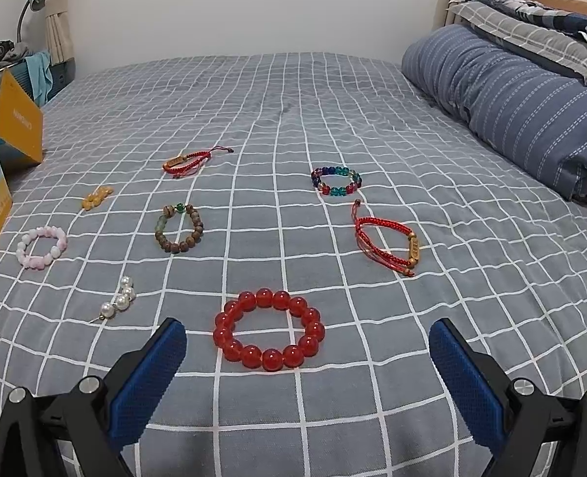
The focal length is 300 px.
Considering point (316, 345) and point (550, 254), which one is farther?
point (550, 254)

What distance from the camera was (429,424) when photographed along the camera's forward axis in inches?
5.72

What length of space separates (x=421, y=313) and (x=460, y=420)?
92mm

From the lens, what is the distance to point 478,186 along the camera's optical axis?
365 millimetres

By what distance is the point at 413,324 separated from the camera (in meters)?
0.209

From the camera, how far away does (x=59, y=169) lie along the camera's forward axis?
1.309ft

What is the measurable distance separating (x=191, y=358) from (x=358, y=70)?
3.545 feet

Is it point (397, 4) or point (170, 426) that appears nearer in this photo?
point (170, 426)

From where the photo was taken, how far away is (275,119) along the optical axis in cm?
58.7

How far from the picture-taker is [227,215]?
0.987 ft

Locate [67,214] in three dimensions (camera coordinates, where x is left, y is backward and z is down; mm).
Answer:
(283, -299, -30)

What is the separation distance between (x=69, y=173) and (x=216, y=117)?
338 millimetres

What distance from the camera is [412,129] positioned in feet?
1.955

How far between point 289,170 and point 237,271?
0.186 metres

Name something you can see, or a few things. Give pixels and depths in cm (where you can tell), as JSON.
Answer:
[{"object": "red bead bracelet", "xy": [269, 329]}, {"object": "rolled striped duvet", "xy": [542, 111], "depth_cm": 35.6}, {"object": "multicoloured bead bracelet", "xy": [335, 180]}]

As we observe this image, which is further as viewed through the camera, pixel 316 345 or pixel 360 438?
pixel 316 345

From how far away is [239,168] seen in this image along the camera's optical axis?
15.31 inches

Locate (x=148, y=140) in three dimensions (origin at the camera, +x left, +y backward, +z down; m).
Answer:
(0.269, -0.491, -0.180)
